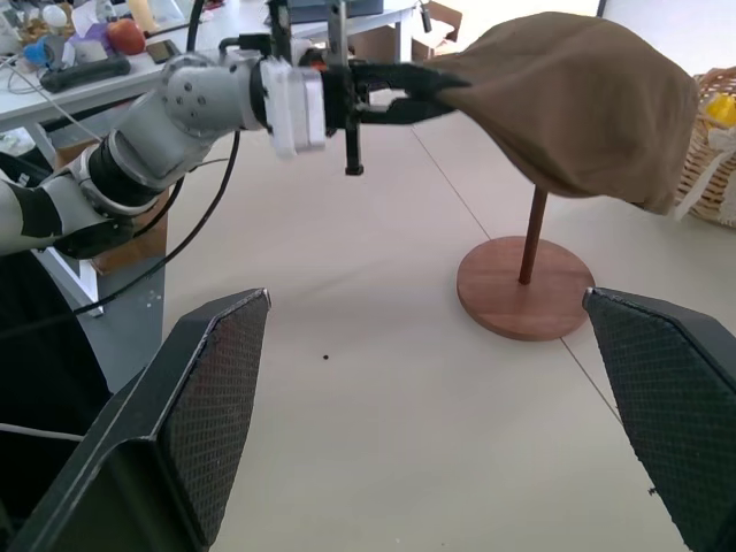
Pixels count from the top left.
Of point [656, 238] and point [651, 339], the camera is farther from point [656, 238].
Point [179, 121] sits 13.6 in from the camera.
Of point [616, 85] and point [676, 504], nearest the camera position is point [676, 504].
